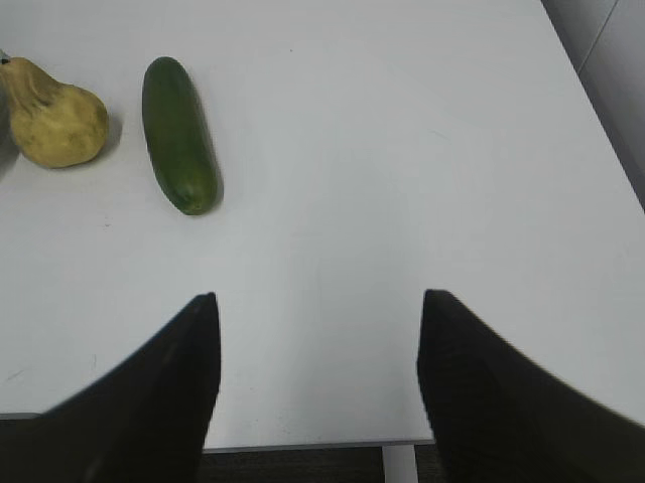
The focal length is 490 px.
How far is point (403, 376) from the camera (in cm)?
32.8
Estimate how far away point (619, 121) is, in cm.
53.3
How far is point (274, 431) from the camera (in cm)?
30.9
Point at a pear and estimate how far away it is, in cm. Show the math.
Position in the image: (55, 121)
Opposite edges: (24, 155), (63, 82)
Span in the image = √((63 - 24)² + (155 - 82)²) = 83 px
Real span ≈ 6.5 cm
Depth = focal length × real span / span in the image = 490 × 6.5 / 83 = 38.4 cm
